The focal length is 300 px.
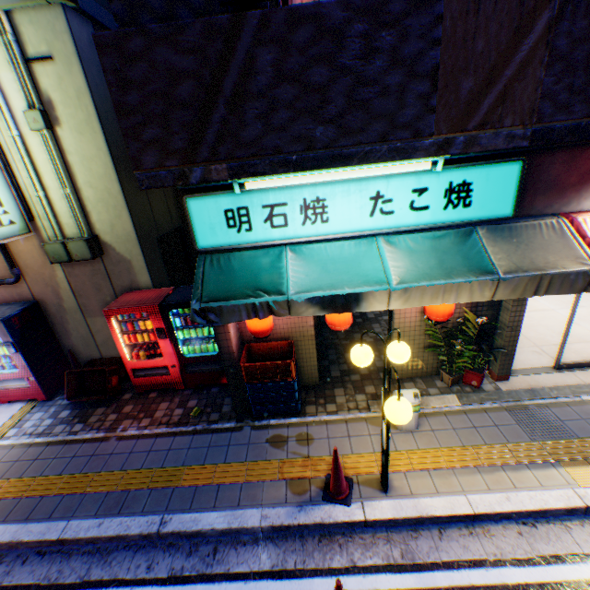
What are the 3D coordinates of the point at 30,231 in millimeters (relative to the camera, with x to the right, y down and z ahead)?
(-5078, -1214, 5672)

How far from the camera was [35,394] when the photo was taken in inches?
258

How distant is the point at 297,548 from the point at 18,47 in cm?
851

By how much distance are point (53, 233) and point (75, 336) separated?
2490 millimetres

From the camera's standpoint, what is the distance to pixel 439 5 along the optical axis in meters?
2.35

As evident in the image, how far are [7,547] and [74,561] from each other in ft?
3.54

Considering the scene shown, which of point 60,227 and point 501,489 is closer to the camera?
point 501,489

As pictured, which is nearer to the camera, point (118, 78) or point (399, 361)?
point (118, 78)

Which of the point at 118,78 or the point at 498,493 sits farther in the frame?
the point at 498,493

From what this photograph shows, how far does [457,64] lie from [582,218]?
10.0 ft

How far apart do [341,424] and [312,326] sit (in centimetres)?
179

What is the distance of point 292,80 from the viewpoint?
100 inches

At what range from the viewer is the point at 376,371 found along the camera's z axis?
6.38m

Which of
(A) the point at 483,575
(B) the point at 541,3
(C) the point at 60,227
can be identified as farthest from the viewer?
(C) the point at 60,227

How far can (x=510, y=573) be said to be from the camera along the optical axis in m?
3.35

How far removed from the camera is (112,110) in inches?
222

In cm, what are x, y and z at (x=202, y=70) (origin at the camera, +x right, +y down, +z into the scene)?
(-79, -192, 252)

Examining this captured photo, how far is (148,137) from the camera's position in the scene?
2730 millimetres

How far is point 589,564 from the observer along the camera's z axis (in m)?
3.35

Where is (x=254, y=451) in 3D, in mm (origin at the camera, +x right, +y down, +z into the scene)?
(-665, 2593, 4895)

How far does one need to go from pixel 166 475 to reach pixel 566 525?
5511mm

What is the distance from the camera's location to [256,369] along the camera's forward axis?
5.12m

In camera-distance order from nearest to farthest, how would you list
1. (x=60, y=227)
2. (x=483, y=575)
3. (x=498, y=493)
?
(x=483, y=575), (x=498, y=493), (x=60, y=227)
